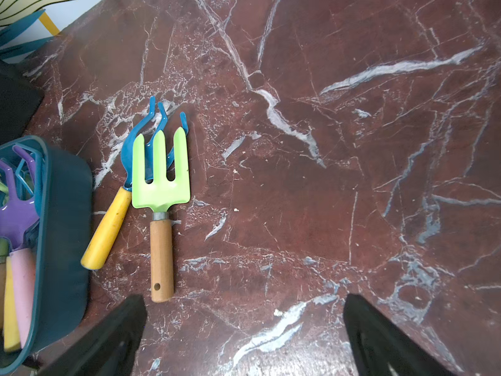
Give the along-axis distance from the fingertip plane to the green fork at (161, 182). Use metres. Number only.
0.166
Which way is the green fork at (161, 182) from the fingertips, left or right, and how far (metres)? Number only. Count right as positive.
-0.101
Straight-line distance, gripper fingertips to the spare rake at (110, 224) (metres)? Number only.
0.233
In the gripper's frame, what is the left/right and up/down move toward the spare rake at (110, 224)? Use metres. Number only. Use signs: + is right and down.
-0.165, 0.070
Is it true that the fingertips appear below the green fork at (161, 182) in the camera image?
yes
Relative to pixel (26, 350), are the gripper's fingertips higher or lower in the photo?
higher
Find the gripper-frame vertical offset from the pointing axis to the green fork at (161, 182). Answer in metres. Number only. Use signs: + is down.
0.024
